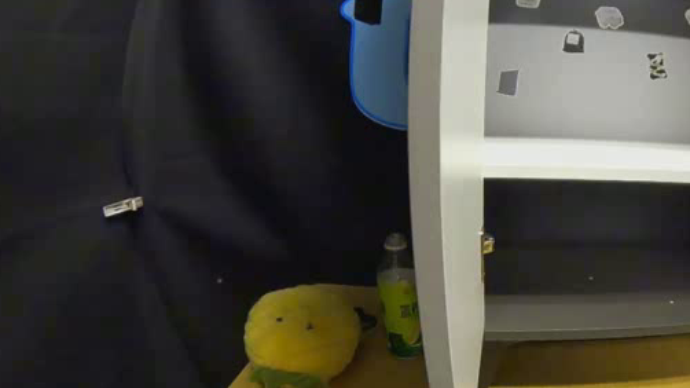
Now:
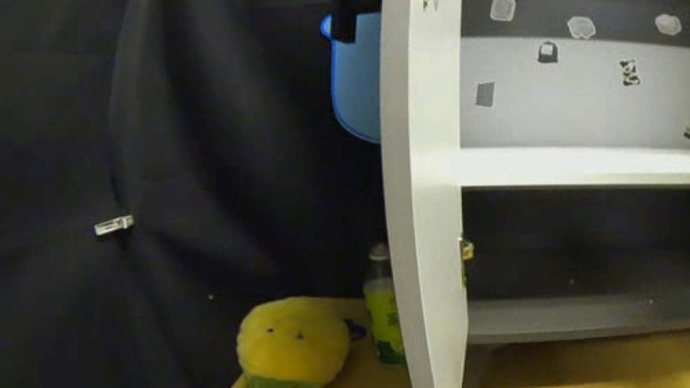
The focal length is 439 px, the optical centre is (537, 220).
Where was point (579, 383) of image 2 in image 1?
[594, 383]
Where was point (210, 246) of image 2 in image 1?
[221, 231]
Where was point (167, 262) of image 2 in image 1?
[176, 246]
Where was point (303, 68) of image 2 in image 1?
[321, 51]
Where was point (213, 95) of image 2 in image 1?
[229, 78]
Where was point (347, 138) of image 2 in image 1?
[365, 123]
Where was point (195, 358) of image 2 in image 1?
[202, 346]
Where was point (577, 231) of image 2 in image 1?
[598, 227]
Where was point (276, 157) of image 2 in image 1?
[292, 142]
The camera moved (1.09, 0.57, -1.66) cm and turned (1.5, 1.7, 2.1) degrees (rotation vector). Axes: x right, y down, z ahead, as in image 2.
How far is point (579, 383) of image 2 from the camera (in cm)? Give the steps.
Same point in image 1: (594, 383)
Lens distortion: too large to triangulate
Depth by eye ~ 54.5 cm
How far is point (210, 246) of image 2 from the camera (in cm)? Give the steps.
Same point in image 1: (221, 231)
Lens distortion: too large to triangulate
Depth by eye ~ 74.4 cm
